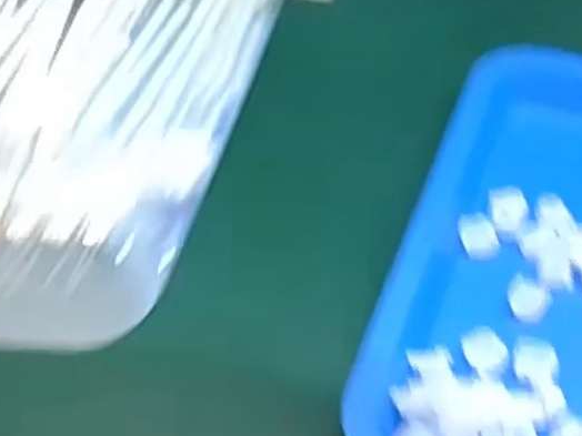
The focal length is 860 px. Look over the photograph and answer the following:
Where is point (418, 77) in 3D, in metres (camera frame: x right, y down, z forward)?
(0.091, -0.101, 0.614)

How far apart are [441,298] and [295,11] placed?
11.89 inches

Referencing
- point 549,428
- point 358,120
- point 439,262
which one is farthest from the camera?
point 358,120

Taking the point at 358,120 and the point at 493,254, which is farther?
the point at 358,120

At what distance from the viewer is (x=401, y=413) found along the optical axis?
343 mm

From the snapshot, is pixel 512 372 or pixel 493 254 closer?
pixel 512 372

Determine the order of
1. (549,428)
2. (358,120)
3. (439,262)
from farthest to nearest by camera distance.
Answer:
1. (358,120)
2. (439,262)
3. (549,428)

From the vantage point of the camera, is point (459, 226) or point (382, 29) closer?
point (459, 226)

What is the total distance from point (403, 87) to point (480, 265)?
0.771 ft

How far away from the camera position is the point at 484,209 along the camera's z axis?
425 mm

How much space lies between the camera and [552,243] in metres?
0.410

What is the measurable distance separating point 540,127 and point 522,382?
0.159m

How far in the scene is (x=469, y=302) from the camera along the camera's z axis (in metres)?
0.387

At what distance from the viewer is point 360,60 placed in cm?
61.9

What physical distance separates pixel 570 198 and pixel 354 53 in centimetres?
24.3

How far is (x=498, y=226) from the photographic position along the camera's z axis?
0.421 meters

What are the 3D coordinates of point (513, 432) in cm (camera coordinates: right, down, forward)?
(9.0, 8.7, 33.7)

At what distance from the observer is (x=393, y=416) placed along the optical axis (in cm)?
34.1

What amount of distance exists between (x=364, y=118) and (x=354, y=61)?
0.047 metres

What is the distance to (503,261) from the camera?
1.332ft

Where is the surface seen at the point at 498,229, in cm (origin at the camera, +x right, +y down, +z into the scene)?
(10.3, 0.5, 42.0)

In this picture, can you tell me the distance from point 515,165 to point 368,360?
0.152m

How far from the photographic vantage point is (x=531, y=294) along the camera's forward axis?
390 millimetres
